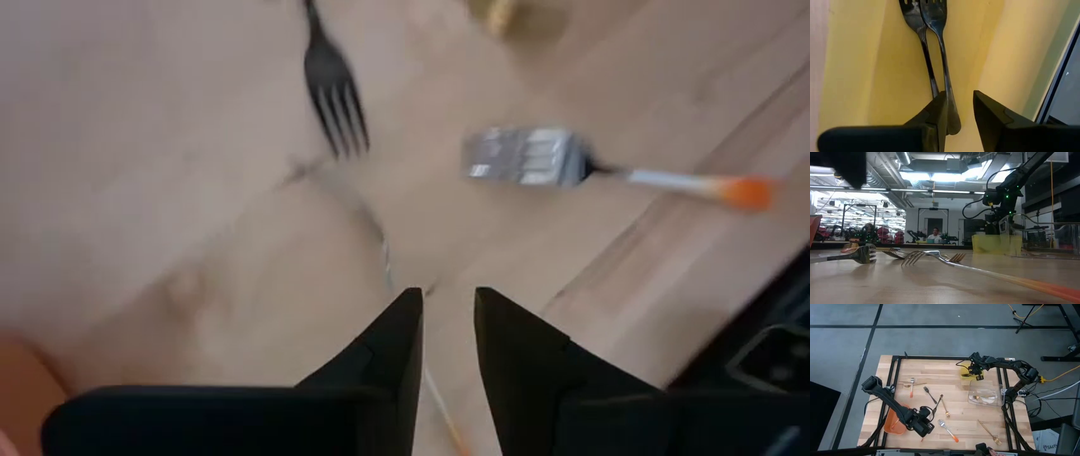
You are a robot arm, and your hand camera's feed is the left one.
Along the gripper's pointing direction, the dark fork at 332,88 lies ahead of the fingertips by 0.121 metres.
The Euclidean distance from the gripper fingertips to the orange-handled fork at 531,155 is 0.124 metres.
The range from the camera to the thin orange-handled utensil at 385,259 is 0.214 metres.
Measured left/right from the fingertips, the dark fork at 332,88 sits 0.049 metres left.
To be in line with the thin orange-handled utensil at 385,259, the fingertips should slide 0.022 metres left.
